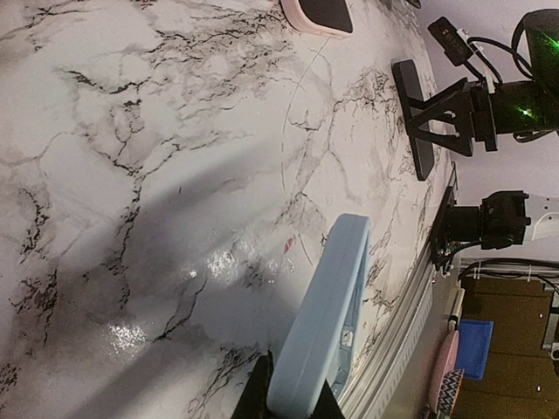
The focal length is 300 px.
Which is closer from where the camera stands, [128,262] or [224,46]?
[128,262]

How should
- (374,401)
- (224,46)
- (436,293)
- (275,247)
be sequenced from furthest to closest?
(436,293)
(374,401)
(275,247)
(224,46)

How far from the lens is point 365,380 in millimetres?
233

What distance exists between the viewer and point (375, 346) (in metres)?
0.24

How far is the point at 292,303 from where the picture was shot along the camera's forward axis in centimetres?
15.5

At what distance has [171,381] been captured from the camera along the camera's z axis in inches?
3.90

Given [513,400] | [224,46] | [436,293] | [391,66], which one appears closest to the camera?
[224,46]

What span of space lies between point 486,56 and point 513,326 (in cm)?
303.1

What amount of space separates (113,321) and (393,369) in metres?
0.31

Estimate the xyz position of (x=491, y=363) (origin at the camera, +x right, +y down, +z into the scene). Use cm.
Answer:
(233.9, 168.2, 248.7)

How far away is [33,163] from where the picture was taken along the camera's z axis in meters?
0.07

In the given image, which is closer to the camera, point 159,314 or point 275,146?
point 159,314

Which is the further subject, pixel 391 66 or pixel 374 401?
pixel 391 66

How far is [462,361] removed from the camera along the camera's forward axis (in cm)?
58.6

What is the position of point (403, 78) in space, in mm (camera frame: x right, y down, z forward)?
(131, -152, 286)

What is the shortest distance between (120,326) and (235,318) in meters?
0.05

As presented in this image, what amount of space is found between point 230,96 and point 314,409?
0.402 feet

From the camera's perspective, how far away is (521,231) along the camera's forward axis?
1.136ft

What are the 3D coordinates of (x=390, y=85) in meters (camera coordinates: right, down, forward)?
(0.112, -0.138, 0.278)

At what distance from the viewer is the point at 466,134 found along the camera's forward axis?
0.25 meters

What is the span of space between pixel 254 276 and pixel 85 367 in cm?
8.4

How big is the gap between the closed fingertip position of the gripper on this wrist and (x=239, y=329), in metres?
0.04

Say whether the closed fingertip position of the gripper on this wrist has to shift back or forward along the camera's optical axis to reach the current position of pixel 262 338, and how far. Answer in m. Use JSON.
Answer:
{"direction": "forward", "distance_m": 0.045}

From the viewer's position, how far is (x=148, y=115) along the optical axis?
0.10 meters

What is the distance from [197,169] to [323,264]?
6.2 cm

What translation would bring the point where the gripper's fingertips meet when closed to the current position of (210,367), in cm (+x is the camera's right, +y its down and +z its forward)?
(-3.4, 1.3, 2.1)

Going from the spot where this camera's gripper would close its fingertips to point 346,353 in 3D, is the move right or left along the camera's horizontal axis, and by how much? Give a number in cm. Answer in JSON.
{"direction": "right", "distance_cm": 3.6}
